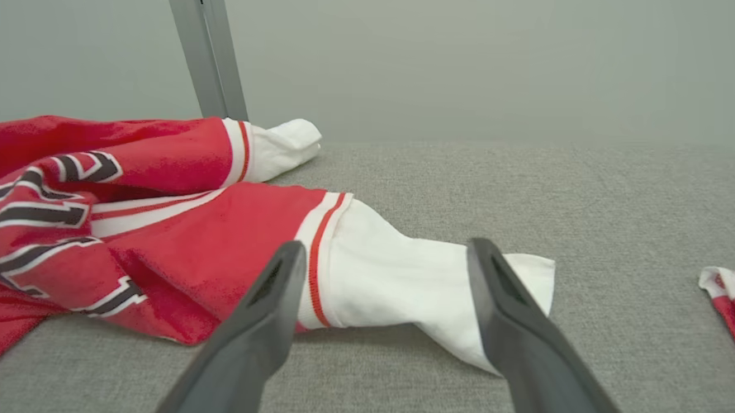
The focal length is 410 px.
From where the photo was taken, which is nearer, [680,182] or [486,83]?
[680,182]

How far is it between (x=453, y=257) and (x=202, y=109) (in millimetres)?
567

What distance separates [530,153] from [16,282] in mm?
329

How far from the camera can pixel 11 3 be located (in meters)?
0.554

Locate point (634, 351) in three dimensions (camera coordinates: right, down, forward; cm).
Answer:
(11.7, 6.4, 17.3)

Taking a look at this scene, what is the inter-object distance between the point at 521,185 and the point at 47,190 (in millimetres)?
268

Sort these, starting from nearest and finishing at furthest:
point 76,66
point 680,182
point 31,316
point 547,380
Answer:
1. point 547,380
2. point 31,316
3. point 680,182
4. point 76,66

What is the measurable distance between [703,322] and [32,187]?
0.303 meters

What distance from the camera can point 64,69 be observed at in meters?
0.610

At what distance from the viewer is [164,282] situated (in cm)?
17.4

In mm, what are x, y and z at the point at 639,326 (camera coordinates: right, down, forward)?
(126, 56, 183)

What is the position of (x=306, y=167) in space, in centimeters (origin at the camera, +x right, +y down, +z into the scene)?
(-4.5, -2.9, 30.6)

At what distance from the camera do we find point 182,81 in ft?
2.027

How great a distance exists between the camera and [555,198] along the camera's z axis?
268mm

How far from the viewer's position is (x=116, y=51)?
0.593 metres

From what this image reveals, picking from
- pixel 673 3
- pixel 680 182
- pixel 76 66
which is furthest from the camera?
pixel 76 66

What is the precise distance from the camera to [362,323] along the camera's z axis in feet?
0.522

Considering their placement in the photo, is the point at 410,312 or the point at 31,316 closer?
the point at 410,312

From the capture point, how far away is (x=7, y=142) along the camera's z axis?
23.0 cm

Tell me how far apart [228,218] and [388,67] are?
45.7 centimetres

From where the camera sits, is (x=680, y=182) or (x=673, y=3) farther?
(x=673, y=3)

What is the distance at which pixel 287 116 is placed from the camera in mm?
644

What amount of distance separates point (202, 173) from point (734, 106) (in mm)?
762
